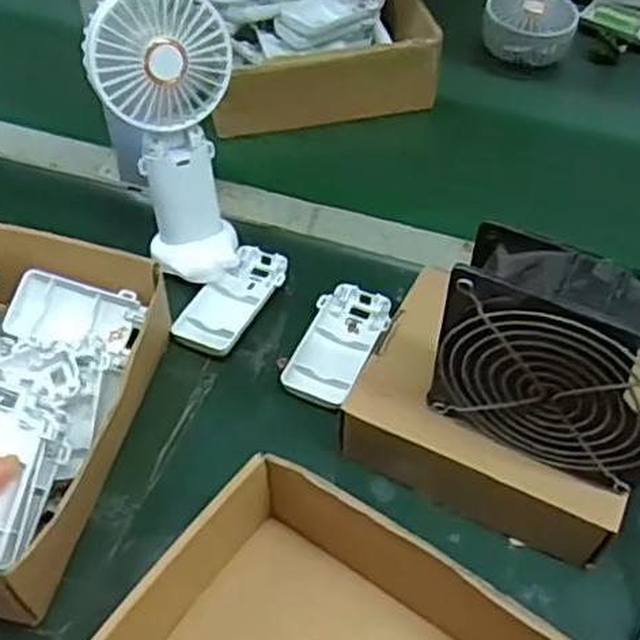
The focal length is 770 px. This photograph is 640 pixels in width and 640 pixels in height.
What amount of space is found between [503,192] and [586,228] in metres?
0.10

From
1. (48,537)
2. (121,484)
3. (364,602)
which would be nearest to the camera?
(48,537)

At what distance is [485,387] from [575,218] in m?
0.47

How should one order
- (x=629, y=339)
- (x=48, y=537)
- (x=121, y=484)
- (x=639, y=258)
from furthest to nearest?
1. (x=639, y=258)
2. (x=121, y=484)
3. (x=48, y=537)
4. (x=629, y=339)

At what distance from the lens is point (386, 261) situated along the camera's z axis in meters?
0.58

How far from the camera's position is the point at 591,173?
79.7 cm

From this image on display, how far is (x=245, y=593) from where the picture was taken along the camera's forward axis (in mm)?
422

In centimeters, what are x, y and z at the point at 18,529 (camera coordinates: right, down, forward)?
(-15.2, 10.5, 38.7)

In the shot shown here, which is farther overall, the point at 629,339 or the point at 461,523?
the point at 461,523

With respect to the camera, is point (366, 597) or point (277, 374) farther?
point (277, 374)

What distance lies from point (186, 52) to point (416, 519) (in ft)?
1.05

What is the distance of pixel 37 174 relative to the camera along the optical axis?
630mm

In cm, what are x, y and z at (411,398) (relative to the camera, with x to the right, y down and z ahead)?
(5.4, 4.6, 45.1)

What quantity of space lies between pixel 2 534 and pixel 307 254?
297 millimetres

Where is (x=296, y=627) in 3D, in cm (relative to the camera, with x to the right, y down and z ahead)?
(-1.3, 16.8, 41.7)

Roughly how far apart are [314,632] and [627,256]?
1.767ft

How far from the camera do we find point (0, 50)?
83.8 centimetres

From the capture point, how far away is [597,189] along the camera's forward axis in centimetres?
79.6

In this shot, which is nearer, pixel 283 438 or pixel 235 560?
pixel 235 560

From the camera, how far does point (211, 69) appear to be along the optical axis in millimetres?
499

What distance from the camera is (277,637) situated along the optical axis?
0.41 meters

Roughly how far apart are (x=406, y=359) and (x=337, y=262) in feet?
0.47

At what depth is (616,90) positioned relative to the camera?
776 millimetres
